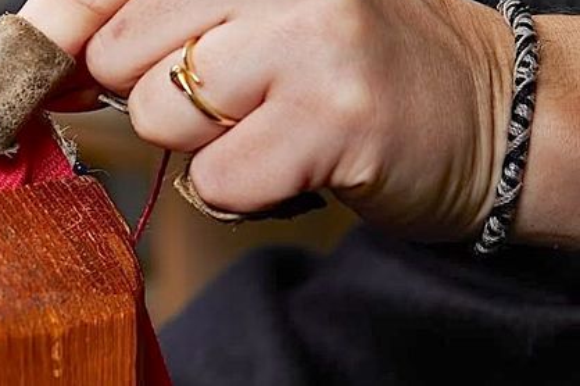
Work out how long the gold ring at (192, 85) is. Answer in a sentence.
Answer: The physical length of the gold ring at (192, 85) comes to roughly 0.020 metres.
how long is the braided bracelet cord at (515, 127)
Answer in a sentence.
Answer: Judging from the image, the braided bracelet cord at (515, 127) is about 0.060 metres long.
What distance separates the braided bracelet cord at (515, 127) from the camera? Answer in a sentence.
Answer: The distance from the camera to the braided bracelet cord at (515, 127) comes out to 0.479 metres.
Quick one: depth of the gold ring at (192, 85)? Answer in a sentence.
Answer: In this image, the depth of the gold ring at (192, 85) is roughly 0.445 metres.
